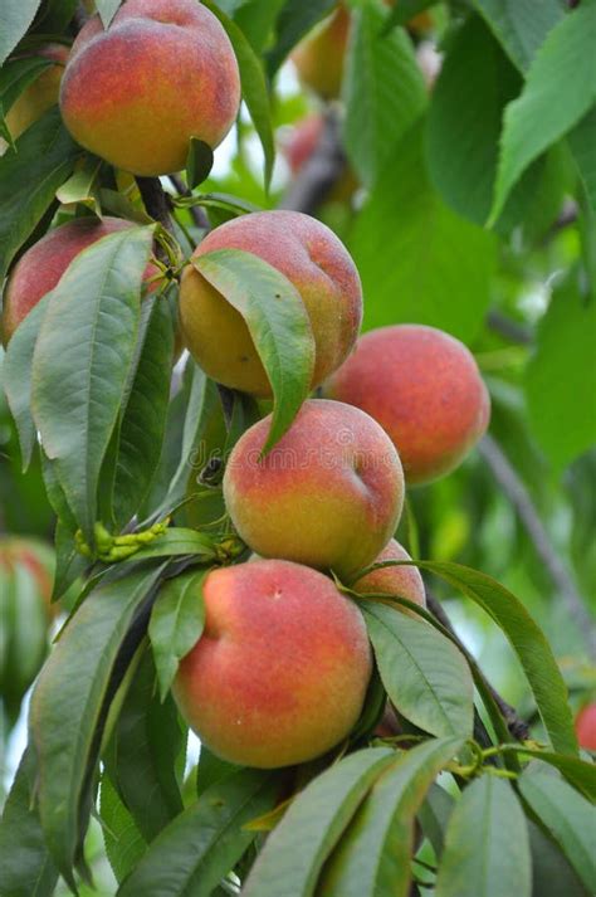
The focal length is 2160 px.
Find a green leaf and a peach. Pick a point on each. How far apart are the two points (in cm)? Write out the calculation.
Green leaf: pixel (79, 707), depth ≈ 73.5 cm
Peach: pixel (274, 666), depth ≈ 75.8 cm
Difference across the image ≈ 6.7 cm
Depth difference = 75.8 - 73.5 = 2.3 cm
Total distance = √(difference across the image² + depth difference²) = √(6.7² + 2.3²) = 7.1 cm
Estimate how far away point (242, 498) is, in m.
0.802
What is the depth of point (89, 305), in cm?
79.2
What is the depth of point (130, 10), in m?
0.877
